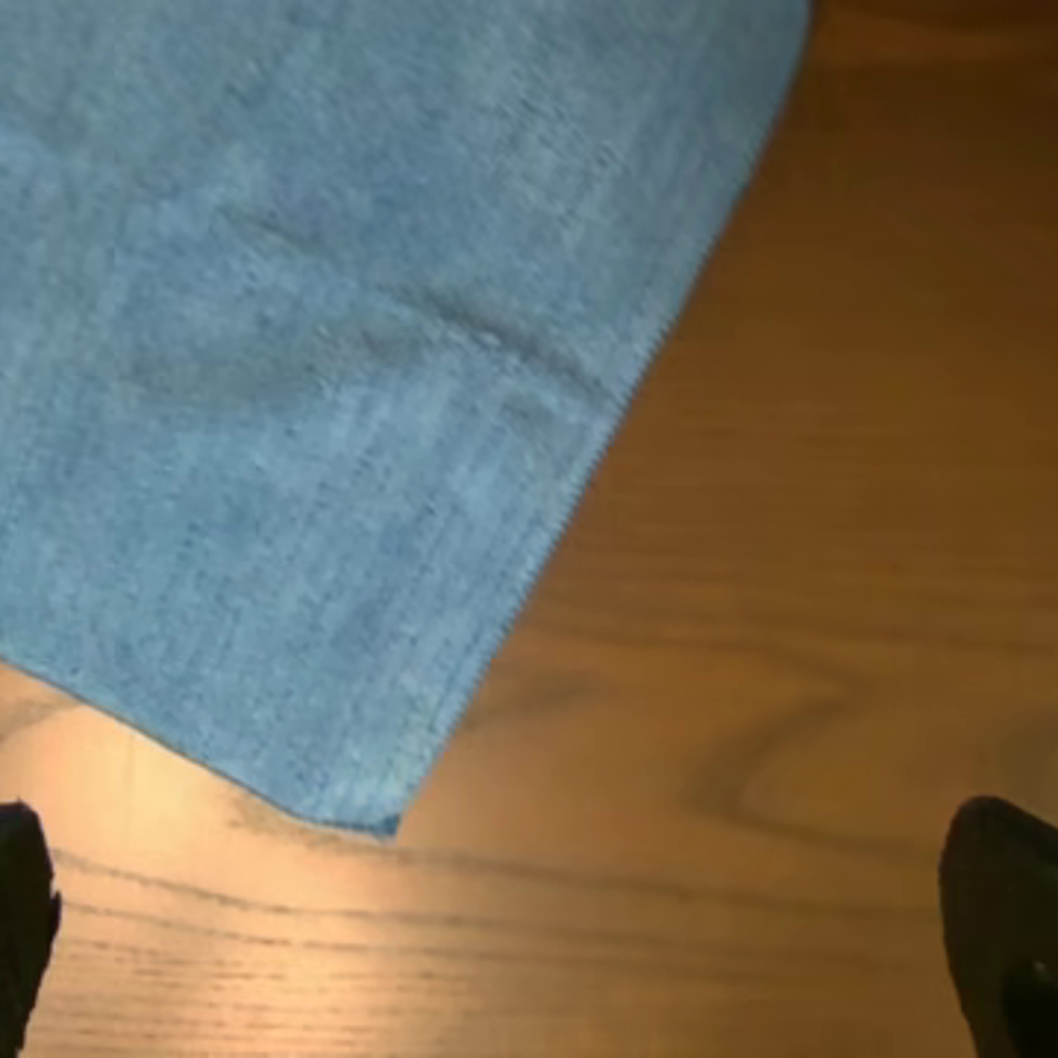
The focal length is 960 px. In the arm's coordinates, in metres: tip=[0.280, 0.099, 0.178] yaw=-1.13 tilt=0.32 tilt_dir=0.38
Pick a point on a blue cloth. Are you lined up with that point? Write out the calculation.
Blue cloth: at (116, 312)
Spot straight below the gripper: (473, 573)
Gap right in the picture ≈ -0.102 m
Gap up in the picture ≈ 0.076 m
Picture right, in the arm's axes = (cos(yaw), sin(yaw)) = (cos(-1.13), sin(-1.13)) = (0.427, -0.904)
Picture up, in the arm's axes = (-sin(yaw), cos(yaw)) = (0.904, 0.427)
Move = gap right × picture right + gap up × picture up = -0.102 × (0.427, -0.904) + 0.076 × (0.904, 0.427) = (0.025, 0.125) m
Target = tip + move = (0.280, 0.099) + (0.025, 0.125) = (0.305, 0.224) m
Length of the move = √(0.025² + 0.125²) = 0.127 m
Lined up (within 0.02 m)? 0.127 ≥ 0.02, so no
